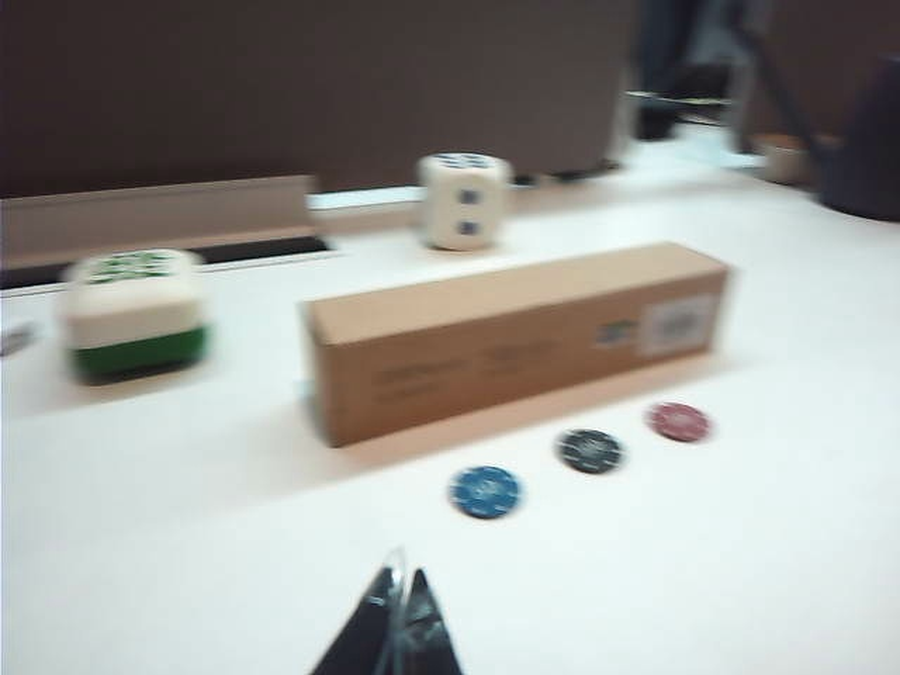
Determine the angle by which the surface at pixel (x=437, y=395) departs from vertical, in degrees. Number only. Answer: 2
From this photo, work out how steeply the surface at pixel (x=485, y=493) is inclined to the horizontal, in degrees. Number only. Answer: 0
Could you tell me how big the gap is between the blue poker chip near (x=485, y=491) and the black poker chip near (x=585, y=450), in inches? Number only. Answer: 1.4
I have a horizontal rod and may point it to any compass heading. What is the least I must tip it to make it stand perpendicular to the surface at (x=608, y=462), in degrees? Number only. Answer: 90
